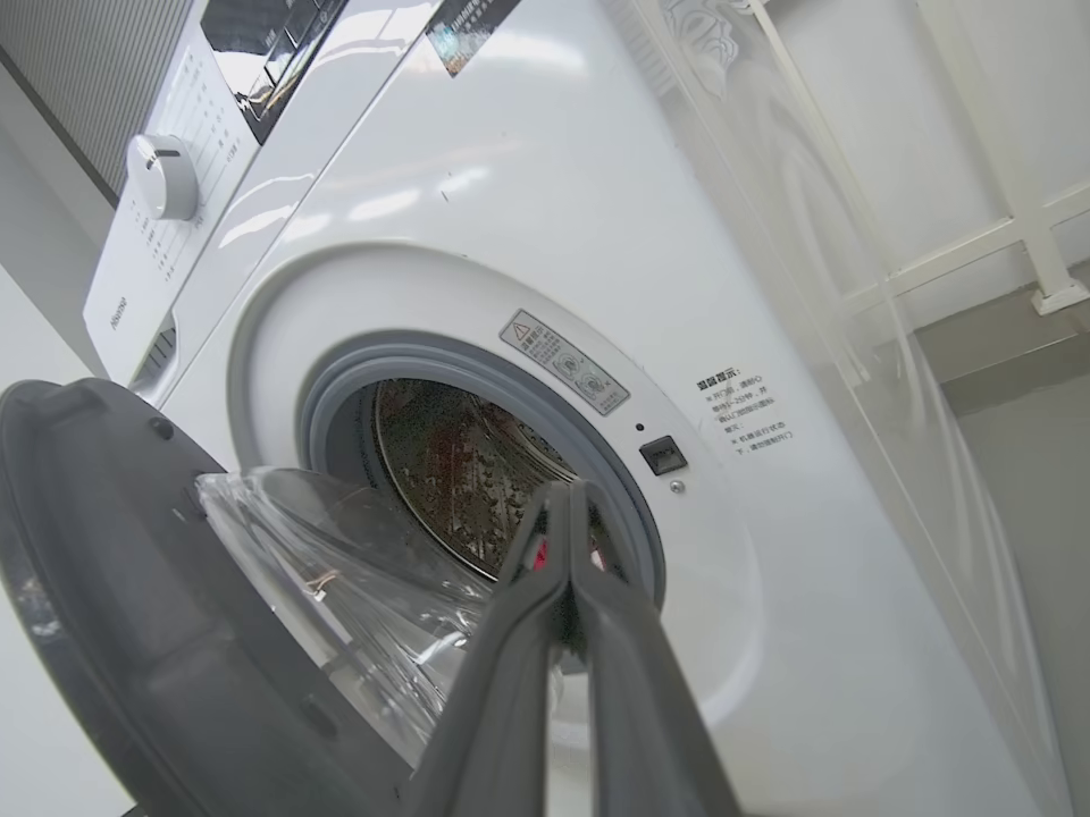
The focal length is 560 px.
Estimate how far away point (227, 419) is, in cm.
46.5
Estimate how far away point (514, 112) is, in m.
0.247
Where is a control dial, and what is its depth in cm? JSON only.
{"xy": [161, 178], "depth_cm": 34.8}
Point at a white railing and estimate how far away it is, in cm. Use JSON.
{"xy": [1029, 215], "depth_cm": 81.2}
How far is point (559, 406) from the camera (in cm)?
34.0
